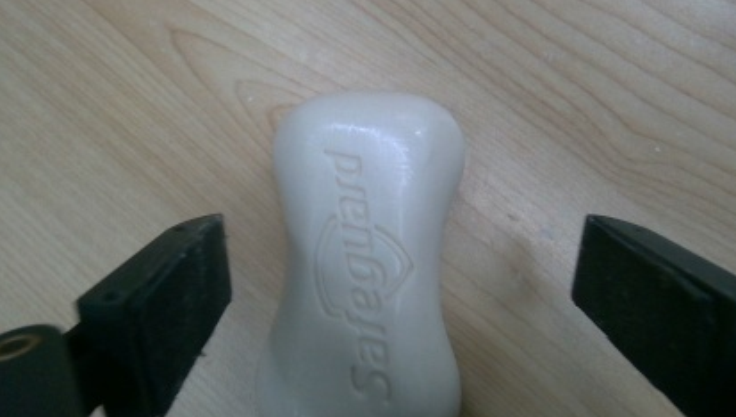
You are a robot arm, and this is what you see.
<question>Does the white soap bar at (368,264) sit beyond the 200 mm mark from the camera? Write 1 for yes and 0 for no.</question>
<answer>0</answer>
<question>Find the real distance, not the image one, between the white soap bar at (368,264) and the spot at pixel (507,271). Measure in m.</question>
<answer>0.050 m</answer>
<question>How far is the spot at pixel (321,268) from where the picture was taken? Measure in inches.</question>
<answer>3.5 in</answer>
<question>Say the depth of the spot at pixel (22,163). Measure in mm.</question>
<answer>131 mm</answer>
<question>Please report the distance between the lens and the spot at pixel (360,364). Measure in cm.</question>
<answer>8.6 cm</answer>
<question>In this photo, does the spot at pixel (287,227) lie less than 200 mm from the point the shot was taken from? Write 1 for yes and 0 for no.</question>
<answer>1</answer>
